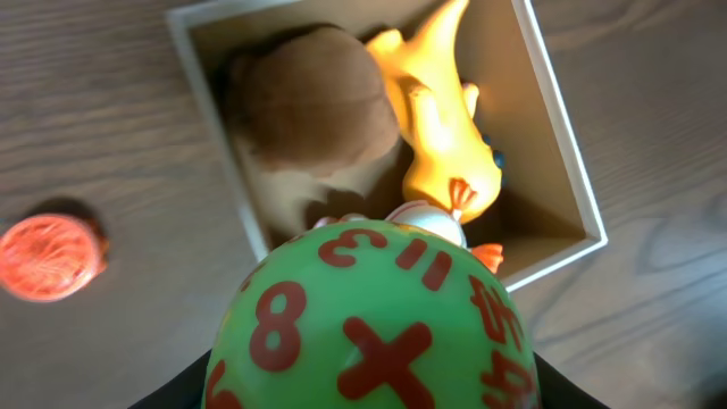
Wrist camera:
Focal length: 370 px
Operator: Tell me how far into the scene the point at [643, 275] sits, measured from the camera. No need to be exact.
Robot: 0.35 m.
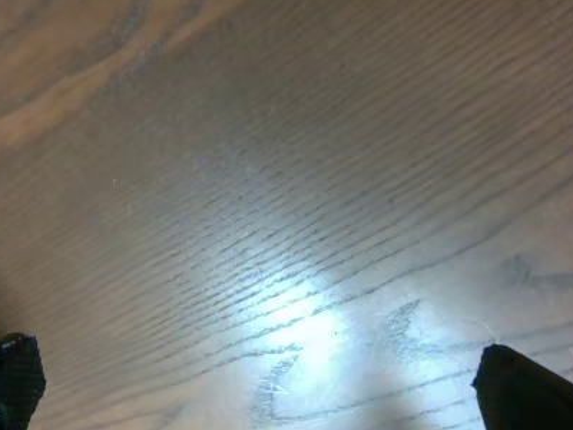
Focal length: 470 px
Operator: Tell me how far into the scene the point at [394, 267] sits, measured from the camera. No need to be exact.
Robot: 0.26 m.
